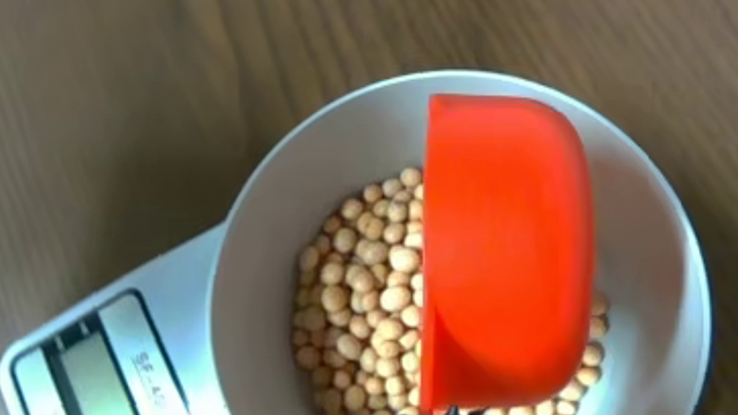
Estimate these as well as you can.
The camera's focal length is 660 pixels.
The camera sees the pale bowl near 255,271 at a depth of 177 millimeters.
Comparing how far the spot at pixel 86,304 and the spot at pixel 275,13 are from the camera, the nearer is the spot at pixel 86,304.
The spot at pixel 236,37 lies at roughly 284 millimeters from the camera.
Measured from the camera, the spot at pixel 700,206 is 237 millimeters away.
